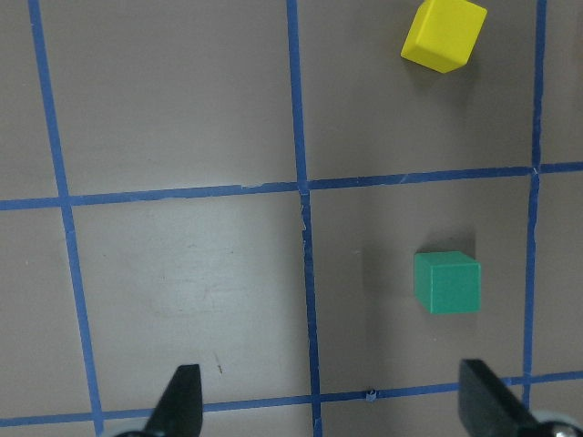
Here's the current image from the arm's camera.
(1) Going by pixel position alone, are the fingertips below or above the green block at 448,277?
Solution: Below
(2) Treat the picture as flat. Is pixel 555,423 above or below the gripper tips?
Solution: Below
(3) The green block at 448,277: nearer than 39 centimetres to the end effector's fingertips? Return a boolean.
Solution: True
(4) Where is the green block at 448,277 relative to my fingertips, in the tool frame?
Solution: Right: 13.5 centimetres, down: 2.3 centimetres, forward: 24.1 centimetres
